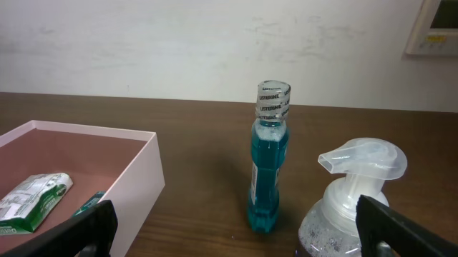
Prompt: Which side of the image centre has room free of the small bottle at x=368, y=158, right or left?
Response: Left.

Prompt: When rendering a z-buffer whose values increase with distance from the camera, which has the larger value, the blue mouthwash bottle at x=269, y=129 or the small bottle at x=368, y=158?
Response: The blue mouthwash bottle.

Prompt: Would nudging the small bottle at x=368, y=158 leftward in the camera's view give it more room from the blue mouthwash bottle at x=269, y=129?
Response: No.

